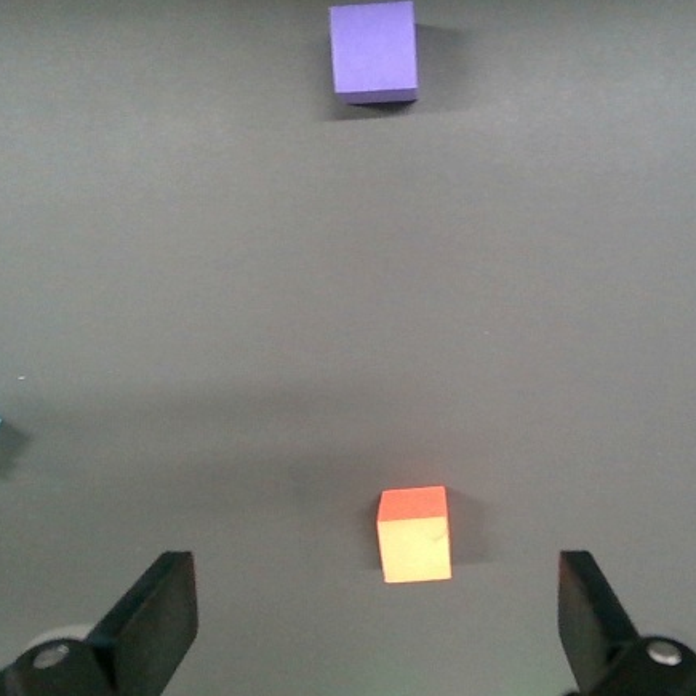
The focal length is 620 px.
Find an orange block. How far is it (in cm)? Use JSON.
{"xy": [413, 512], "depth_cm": 54.9}
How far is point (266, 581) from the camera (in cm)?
62.3
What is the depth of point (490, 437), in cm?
57.8
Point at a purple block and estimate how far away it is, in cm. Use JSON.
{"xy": [375, 32], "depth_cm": 44.8}
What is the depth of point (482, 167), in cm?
52.2
